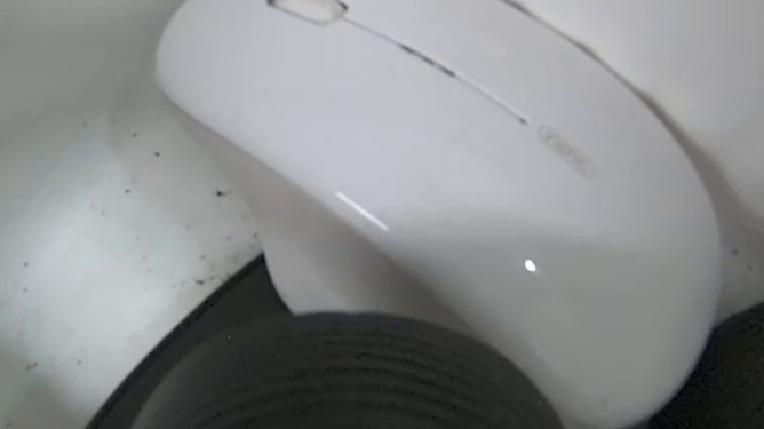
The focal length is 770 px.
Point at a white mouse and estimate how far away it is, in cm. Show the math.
Pixel: (463, 180)
Edges: (157, 56), (720, 283)
Apparent size = sqrt((720 - 157)**2 + (283 - 56)**2) = 607 px
True size ~ 10.8 cm
Depth = focal length * true size / apparent size = 770 * 10.8 / 607 = 13.7 cm
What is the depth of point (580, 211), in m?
0.131
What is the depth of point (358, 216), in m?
0.133
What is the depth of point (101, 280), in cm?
17.1
